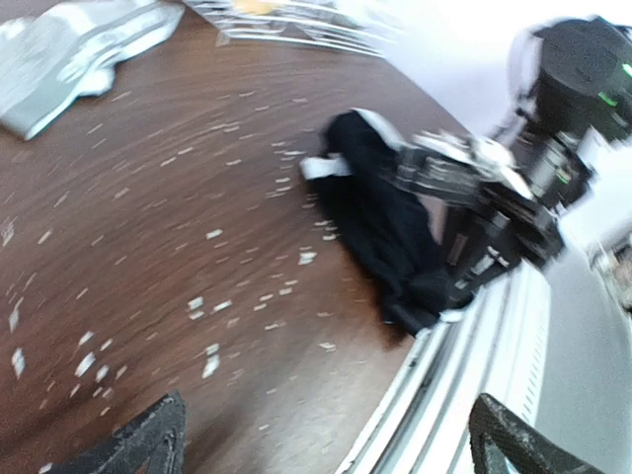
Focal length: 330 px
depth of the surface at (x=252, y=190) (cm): 24
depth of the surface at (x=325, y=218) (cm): 27
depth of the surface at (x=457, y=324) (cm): 28
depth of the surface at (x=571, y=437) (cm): 26
